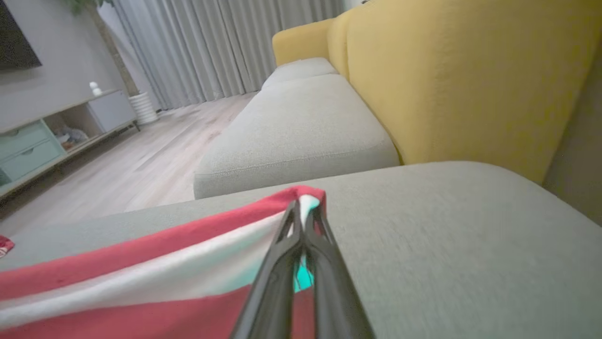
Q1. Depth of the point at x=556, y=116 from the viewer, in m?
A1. 0.43

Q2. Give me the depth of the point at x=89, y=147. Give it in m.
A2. 2.64

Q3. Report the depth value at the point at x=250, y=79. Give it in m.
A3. 3.45

